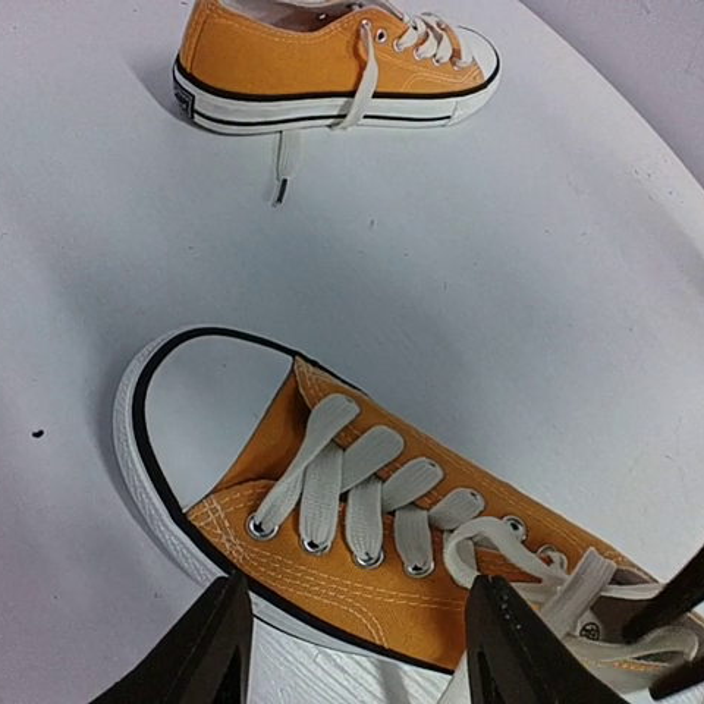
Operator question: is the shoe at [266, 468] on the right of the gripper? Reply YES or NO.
NO

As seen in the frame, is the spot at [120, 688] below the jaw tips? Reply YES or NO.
YES

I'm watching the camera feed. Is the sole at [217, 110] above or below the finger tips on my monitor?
above

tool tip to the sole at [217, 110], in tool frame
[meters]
0.077 left; 0.096 up; 0.196 forward

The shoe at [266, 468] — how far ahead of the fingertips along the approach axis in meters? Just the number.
0.052

